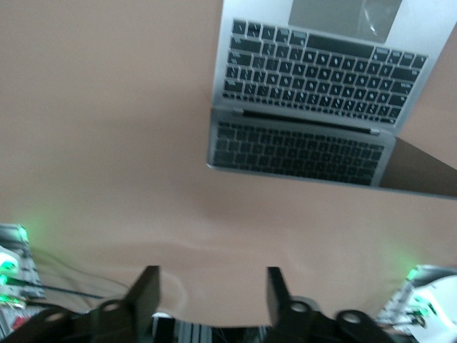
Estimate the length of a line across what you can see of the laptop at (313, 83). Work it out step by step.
True span ≈ 30.5 cm
Edge pixels: (214, 75), (419, 93)
Span in the image = √((419 - 214)² + (93 - 75)²) = 206 px
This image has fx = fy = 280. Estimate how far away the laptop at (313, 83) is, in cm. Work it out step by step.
Depth = focal length · true span / span in the image = 280 · 30.5 / 206 = 41.5 cm
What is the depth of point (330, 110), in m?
0.414
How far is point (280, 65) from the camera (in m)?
0.377
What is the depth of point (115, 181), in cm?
46.7
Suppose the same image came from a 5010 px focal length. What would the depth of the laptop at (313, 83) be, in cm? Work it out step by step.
Depth = focal length · true span / span in the image = 5010 · 30.5 / 206 = 741.8 cm
